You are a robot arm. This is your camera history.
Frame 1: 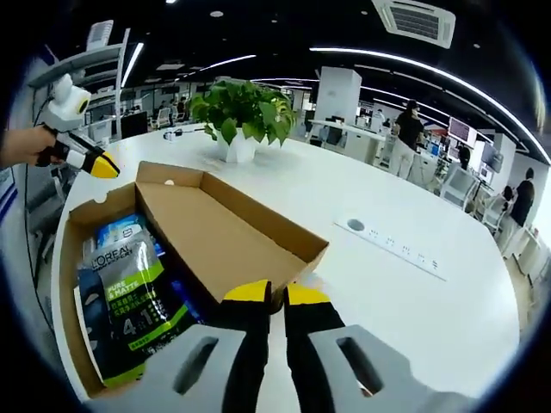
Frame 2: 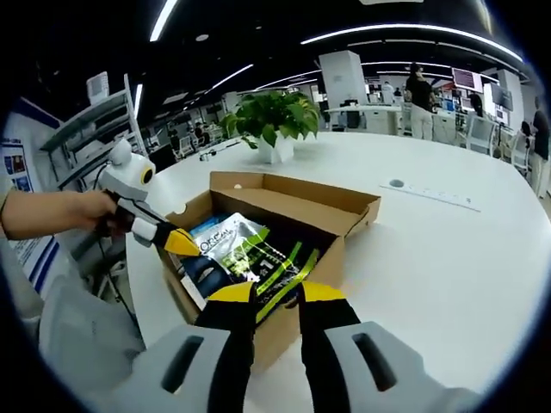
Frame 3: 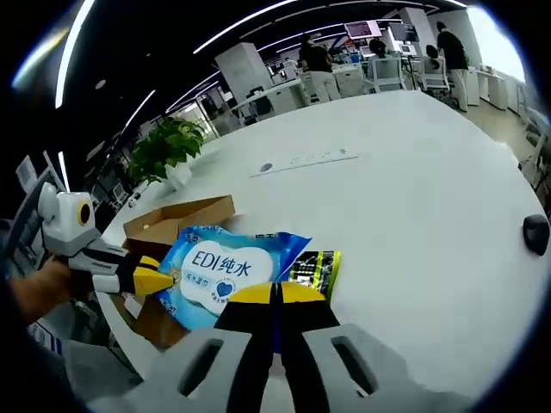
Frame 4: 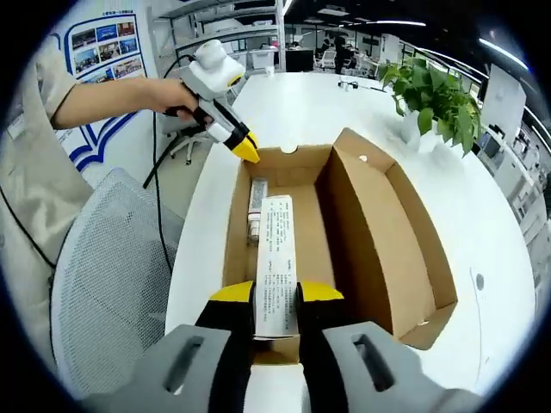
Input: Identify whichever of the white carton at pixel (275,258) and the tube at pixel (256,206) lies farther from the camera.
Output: tube
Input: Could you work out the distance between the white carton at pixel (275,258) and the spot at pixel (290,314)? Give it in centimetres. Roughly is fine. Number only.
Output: 4
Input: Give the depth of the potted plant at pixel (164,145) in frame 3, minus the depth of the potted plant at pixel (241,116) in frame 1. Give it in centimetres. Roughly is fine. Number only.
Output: 8
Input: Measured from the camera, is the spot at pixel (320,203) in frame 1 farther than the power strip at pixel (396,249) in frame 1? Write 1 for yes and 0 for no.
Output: 1
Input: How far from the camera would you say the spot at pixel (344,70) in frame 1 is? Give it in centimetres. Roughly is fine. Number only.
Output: 390
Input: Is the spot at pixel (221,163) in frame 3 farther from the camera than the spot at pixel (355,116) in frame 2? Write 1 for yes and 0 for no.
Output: 0
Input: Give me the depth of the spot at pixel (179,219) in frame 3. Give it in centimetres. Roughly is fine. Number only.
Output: 43
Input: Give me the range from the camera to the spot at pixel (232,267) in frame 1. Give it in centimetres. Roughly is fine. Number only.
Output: 17
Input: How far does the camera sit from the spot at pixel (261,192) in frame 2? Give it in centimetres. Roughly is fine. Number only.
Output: 40
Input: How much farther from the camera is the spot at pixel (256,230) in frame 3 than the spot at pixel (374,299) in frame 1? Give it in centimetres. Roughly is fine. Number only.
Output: 12
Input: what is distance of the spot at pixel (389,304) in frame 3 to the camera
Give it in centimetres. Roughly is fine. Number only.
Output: 15
